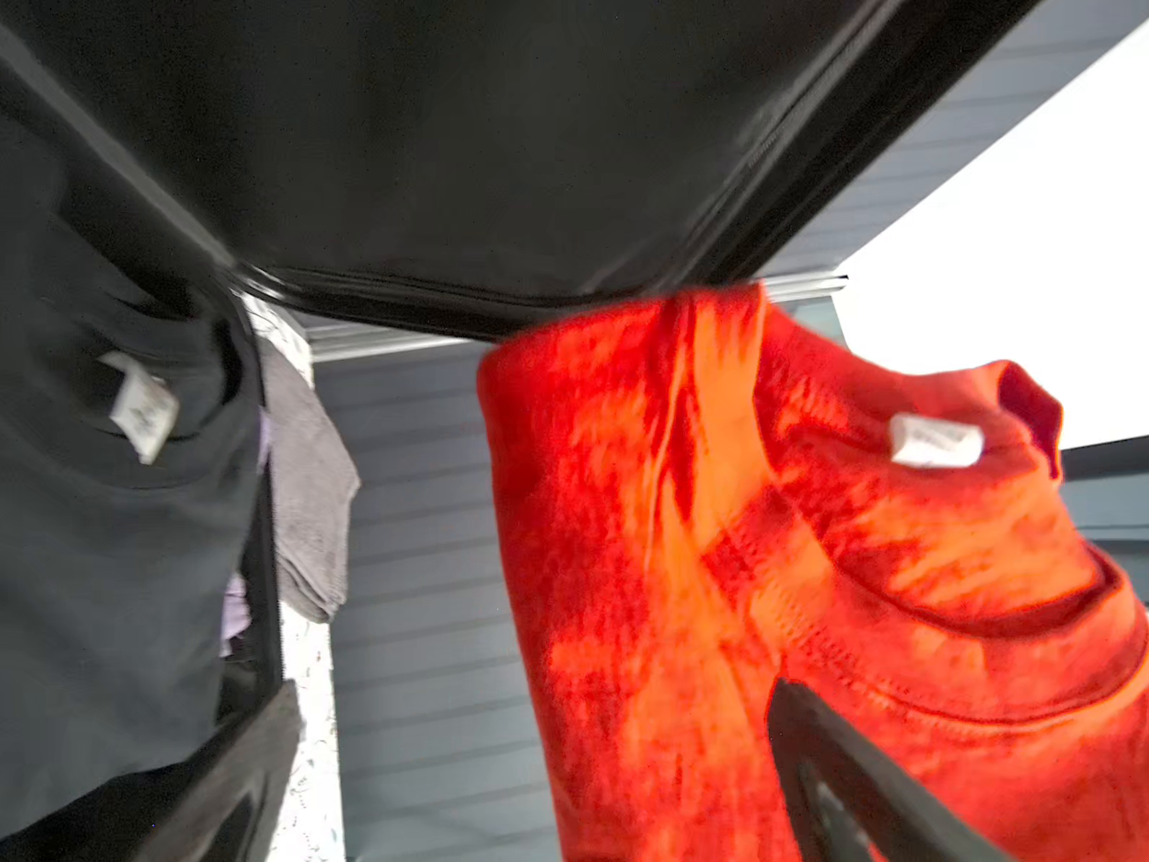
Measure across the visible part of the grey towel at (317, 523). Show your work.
Actual size ≈ 28.5 cm
Edge pixels: (306, 382), (325, 621)
Apparent size = √((325 - 306)² + (621 - 382)²) = 240 px
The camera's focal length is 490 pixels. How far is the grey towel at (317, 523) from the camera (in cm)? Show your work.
Depth = focal length × actual size / apparent size = 490 × 28.5 / 240 = 58.2 cm
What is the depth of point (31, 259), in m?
0.17
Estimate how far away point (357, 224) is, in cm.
28.3
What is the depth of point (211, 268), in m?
0.31
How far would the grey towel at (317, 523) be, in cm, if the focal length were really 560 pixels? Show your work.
Depth = focal length × actual size / apparent size = 560 × 28.5 / 240 = 66.5 cm
